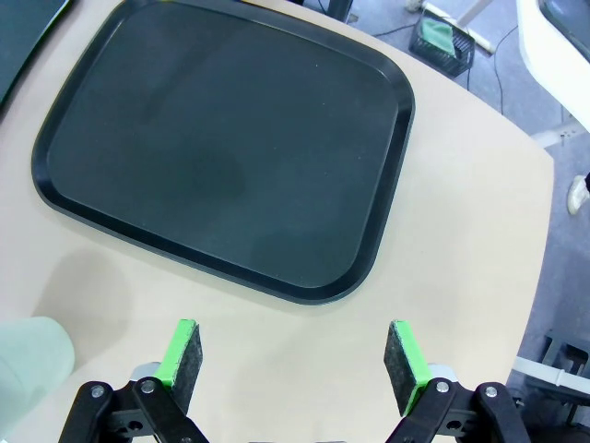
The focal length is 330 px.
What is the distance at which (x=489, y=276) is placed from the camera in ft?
1.075

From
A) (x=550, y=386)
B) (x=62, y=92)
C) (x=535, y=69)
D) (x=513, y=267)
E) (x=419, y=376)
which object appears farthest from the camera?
(x=550, y=386)

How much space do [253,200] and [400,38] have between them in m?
1.429

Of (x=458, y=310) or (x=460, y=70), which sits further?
(x=460, y=70)

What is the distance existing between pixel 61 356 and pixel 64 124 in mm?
223

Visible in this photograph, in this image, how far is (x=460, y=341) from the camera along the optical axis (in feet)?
1.036

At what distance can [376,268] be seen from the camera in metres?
0.307

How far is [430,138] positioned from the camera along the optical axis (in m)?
0.327

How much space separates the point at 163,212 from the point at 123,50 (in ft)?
0.603

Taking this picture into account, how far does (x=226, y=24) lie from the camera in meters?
0.298

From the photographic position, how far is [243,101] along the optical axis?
295 mm

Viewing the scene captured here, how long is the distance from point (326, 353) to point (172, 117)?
10.27 inches

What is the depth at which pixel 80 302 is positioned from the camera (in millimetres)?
258

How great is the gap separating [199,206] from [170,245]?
4.3 cm

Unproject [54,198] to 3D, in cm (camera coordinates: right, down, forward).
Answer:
(-22.6, -2.9, 25.2)

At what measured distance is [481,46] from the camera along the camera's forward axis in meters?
1.383

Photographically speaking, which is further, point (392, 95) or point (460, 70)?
point (460, 70)

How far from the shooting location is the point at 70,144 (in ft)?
0.864

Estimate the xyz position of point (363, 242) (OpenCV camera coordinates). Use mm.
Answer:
(62, 11, 301)

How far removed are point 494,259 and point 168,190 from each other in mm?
349

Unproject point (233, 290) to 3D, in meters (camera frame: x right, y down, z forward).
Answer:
(-0.055, 0.053, 0.283)

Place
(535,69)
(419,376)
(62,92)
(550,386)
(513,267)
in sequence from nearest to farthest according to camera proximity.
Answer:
(419,376) < (62,92) < (513,267) < (535,69) < (550,386)

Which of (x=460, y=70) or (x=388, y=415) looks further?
(x=460, y=70)
